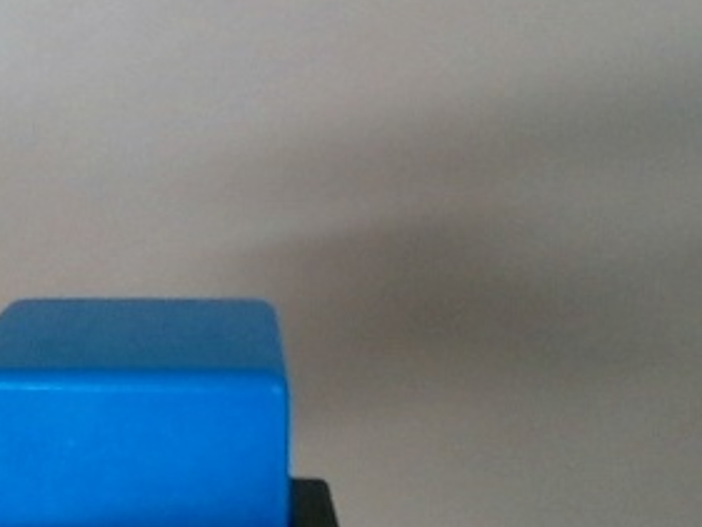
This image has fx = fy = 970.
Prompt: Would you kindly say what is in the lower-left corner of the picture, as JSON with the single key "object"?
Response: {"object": "smooth blue block-like object with rounded edges"}

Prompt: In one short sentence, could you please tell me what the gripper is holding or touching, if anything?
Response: I can't tell from this view whether the gripper is holding or touching anything.

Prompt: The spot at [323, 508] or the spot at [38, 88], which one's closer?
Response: the spot at [323, 508]

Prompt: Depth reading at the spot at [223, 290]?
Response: 345 mm

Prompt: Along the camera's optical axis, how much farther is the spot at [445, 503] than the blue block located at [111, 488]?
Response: 237 mm

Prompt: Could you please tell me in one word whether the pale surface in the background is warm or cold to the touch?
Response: Unknown

